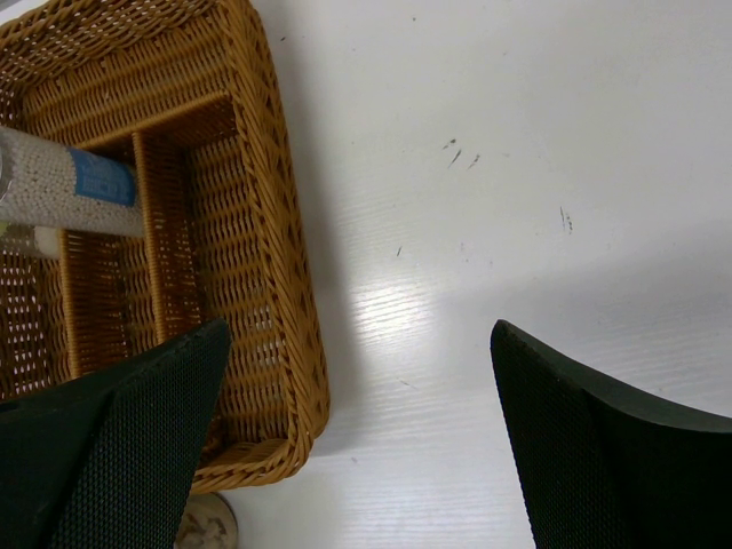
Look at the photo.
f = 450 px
Looking through the camera, the brown wicker basket is about 15 inches away.
The brown wicker basket seen at x=161, y=86 lies at a distance from the blue bottle label seen at x=105, y=180 of about 5 inches.
Side to side, the width of the blue bottle label is about 2 inches.
